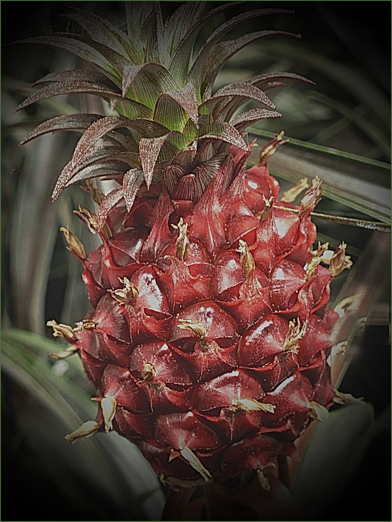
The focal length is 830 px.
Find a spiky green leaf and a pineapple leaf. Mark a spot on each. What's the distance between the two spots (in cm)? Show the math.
Spiky green leaf: pixel (219, 35), depth ≈ 32.0 cm
Pineapple leaf: pixel (86, 89), depth ≈ 31.6 cm
Gap in the image plane ≈ 5.5 cm
Depth gap = 32.0 - 31.6 = 0.4 cm
Total distance = √(gap in the image plane² + depth gap²) = √(5.5² + 0.4²) = 5.5 cm
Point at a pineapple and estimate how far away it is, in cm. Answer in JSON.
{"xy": [192, 250], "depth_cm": 32.4}
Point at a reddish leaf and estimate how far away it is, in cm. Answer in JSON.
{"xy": [63, 124], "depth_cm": 32.5}
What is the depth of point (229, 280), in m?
0.32
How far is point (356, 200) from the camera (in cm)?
35.9
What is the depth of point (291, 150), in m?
0.36
